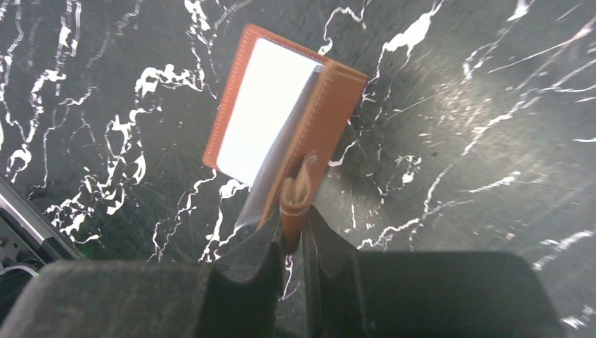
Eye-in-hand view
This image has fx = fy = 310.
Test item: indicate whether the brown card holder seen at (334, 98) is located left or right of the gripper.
right
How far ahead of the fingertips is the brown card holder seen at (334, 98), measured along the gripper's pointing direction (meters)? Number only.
0.031
